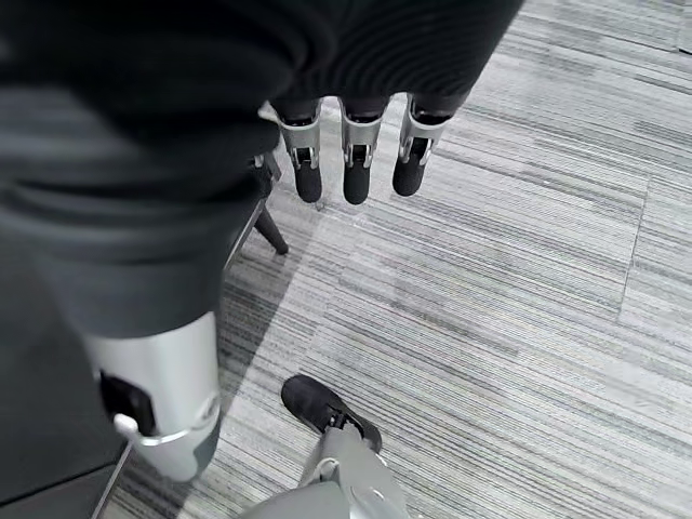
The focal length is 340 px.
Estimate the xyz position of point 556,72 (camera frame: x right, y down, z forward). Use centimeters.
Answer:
(44.6, -39.9, 67.0)

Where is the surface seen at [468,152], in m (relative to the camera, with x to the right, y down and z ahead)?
(0.264, -0.233, 0.647)

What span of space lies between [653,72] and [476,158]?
38.8cm

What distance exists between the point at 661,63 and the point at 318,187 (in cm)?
88.0

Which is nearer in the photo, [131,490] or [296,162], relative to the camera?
[296,162]

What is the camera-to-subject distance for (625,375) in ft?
1.704

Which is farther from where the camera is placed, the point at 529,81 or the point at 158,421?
the point at 529,81

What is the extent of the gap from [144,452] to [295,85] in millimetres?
92

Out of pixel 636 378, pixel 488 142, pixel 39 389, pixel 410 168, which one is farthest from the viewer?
pixel 488 142

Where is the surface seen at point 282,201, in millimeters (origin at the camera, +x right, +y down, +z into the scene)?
(-90, -146, 666)

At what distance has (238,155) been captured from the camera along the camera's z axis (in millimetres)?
59

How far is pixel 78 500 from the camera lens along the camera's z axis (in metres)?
0.313

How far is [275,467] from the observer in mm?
540

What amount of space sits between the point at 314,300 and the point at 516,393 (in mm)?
352

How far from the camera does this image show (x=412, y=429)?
532 mm

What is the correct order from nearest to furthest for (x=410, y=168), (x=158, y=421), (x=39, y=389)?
(x=158, y=421)
(x=410, y=168)
(x=39, y=389)

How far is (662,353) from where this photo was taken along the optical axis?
52.1 cm

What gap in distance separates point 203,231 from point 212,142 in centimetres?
1.5

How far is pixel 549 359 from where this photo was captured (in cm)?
53.7

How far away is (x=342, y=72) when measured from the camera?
7.8cm

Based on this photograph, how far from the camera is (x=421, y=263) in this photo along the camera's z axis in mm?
601

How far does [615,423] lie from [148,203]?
67.9 cm

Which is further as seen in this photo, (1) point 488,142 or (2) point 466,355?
(1) point 488,142
